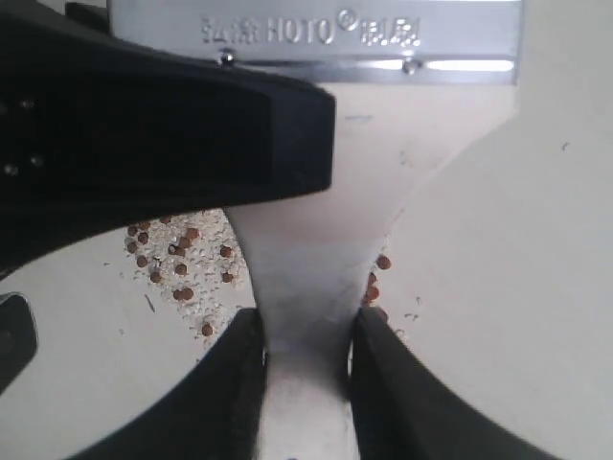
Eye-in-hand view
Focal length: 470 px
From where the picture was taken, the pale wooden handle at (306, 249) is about 11 centimetres away.
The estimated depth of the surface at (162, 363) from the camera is 34 centimetres.
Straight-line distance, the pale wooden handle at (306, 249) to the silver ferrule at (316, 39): 4 centimetres.
